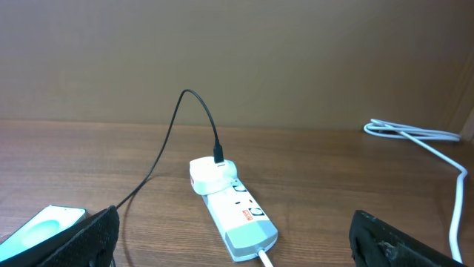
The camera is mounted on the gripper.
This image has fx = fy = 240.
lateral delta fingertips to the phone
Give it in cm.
Left by 24.7 cm
